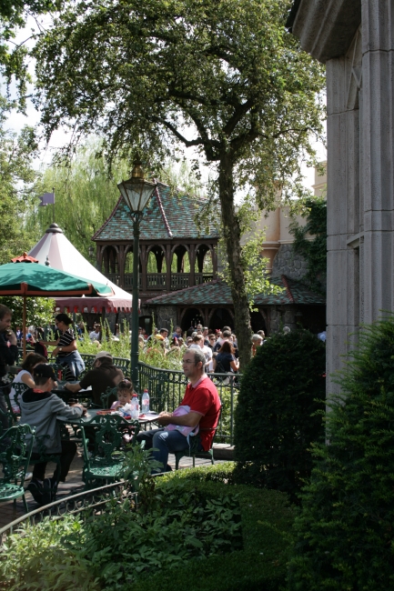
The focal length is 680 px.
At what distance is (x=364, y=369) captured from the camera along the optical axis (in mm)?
2617

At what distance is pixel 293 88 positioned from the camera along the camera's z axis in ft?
38.0

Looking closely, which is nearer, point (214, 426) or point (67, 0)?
point (214, 426)

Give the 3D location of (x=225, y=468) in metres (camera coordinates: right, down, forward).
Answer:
(0.24, 1.46, 5.71)

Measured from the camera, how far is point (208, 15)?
11328 millimetres

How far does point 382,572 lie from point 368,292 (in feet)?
5.88

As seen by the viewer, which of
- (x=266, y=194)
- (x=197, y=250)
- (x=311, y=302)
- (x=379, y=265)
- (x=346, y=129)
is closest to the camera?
(x=379, y=265)

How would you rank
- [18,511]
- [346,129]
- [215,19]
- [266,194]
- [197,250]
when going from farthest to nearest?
[197,250]
[266,194]
[215,19]
[18,511]
[346,129]

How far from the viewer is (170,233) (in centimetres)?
3681

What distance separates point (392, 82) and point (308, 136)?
9.41 meters

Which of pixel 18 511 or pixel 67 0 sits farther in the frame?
pixel 67 0

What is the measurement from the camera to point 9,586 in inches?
139

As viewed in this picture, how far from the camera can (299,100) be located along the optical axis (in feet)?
37.9

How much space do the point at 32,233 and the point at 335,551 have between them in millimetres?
40278

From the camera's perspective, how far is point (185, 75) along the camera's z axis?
36.7 ft

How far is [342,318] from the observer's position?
15.8 feet

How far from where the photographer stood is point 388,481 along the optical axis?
7.68ft

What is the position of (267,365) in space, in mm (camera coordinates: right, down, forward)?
(551, 554, 5324)

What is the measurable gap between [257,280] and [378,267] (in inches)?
406

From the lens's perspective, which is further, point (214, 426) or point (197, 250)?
point (197, 250)

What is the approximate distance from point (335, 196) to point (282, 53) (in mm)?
7467

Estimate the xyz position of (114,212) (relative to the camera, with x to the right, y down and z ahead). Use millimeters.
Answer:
(-4867, -4894, 39812)

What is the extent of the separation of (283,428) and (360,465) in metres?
2.69
